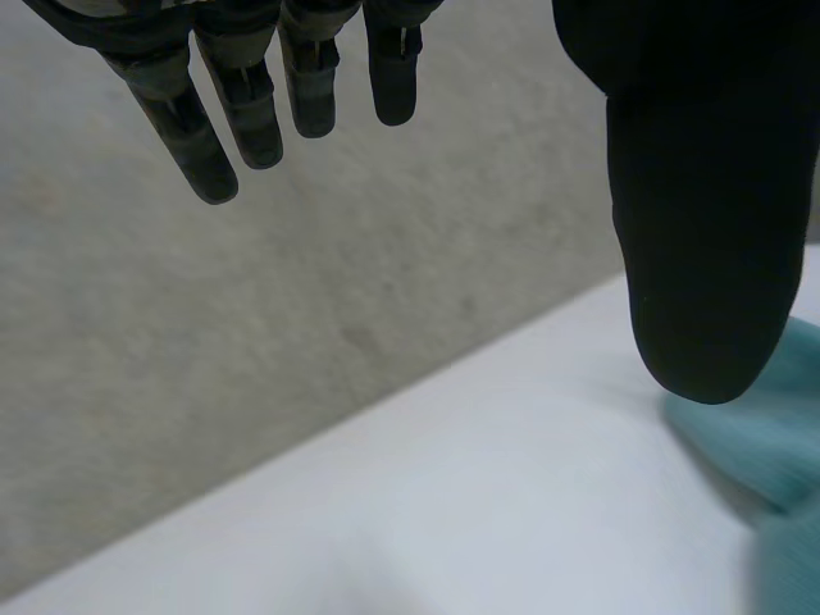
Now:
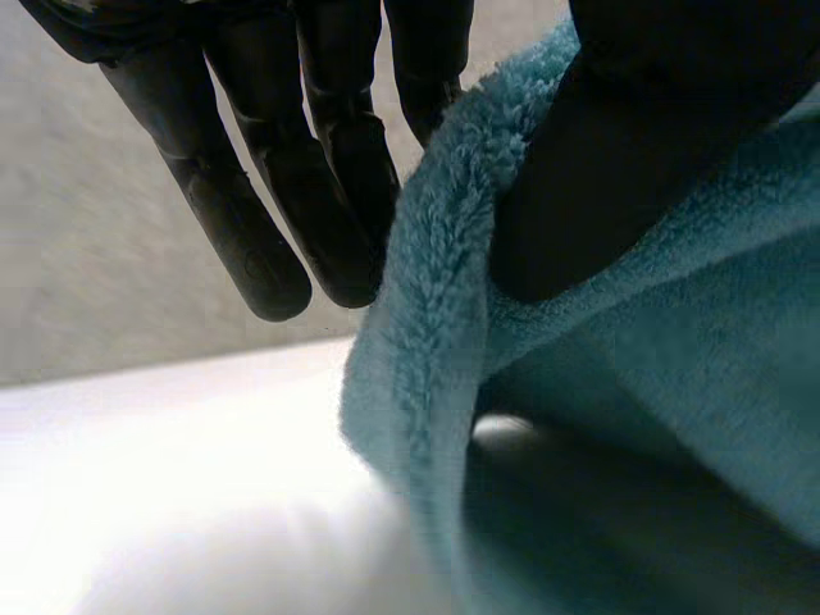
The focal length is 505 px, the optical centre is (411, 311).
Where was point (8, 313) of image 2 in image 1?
[175, 441]
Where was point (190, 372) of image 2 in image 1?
[327, 444]
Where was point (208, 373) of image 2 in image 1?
[342, 441]
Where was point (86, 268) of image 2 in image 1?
[220, 386]
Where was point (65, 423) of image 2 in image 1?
[260, 522]
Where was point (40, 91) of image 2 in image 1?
[144, 259]
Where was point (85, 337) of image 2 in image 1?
[235, 441]
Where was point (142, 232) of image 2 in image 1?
[252, 342]
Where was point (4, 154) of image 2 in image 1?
[135, 318]
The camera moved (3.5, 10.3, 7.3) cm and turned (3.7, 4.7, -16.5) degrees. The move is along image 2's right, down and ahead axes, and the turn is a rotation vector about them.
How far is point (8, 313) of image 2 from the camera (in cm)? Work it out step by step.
Same point in image 1: (175, 441)
Lens distortion: small
Without the rotation = (175, 441) rotated by (-3.7, -4.7, 16.5) degrees = (85, 399)
Parallax in y = 399 − 313 = 86 px
Pixels from centre = 399 − 311 = 88 px
Depth = (focal length × move down − pixels from centre × move ahead) / parallax = (505 × 10.3 − 88 × 7.3) / 86 = (5201.5 − 642.4) / 86 = 4559.1 / 86 = 53.0 cm
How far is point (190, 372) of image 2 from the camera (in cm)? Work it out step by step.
Same point in image 1: (327, 444)
Lens distortion: small
Without the rotation = (327, 444) rotated by (-3.7, -4.7, 16.5) degrees = (242, 445)
Parallax in y = 445 − 372 = 73 px
Pixels from centre = 445 − 311 = 134 px
Depth = (focal length × move down − pixels from centre × move ahead) / parallax = (505 × 10.3 − 134 × 7.3) / 73 = (5201.5 − 978.2) / 73 = 4223.3 / 73 = 57.9 cm
